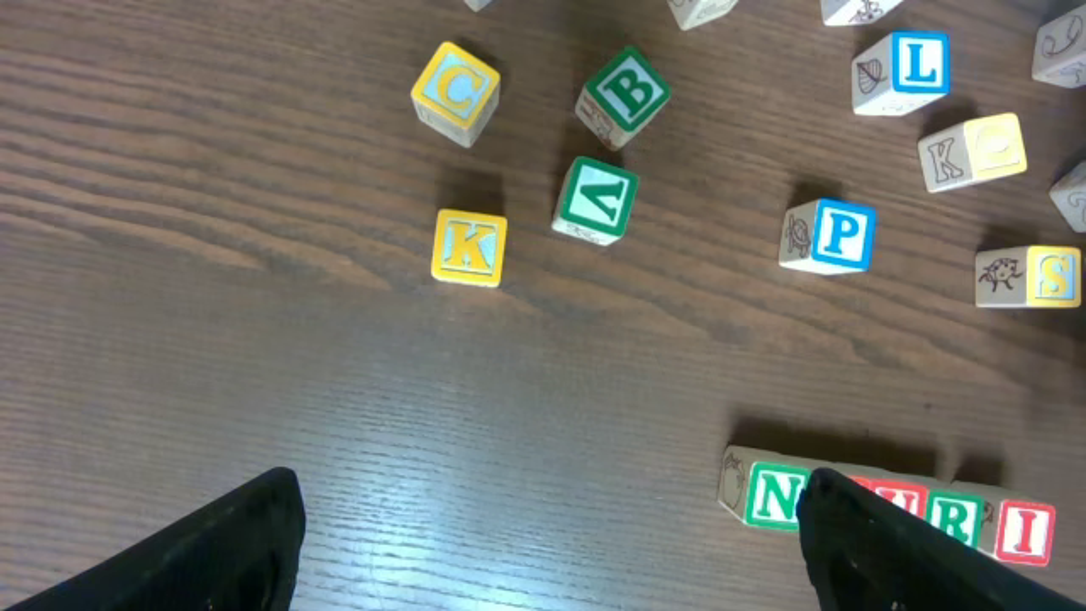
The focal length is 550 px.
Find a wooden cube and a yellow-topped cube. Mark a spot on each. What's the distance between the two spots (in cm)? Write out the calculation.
Wooden cube: at (974, 153), depth ≈ 26.7 cm
Yellow-topped cube: at (469, 236), depth ≈ 24.0 cm
Difference in the image plane ≈ 24.7 cm
Depth difference = 26.7 - 24.0 = 2.7 cm
Distance = √(difference in the image plane² + depth difference²) = √(24.7² + 2.7²) = 24.8 cm
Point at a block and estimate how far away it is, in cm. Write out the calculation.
Location: (623, 99)
Edge pixels: (590, 128), (654, 69)
Apparent span = √((654 - 590)² + (128 - 69)²) = 87 px
Real span ≈ 3.9 cm
Distance = focal length · real span / apparent span = 550 · 3.9 / 87 = 24.7 cm
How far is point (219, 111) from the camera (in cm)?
25.8
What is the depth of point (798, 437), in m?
0.29
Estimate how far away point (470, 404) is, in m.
0.27
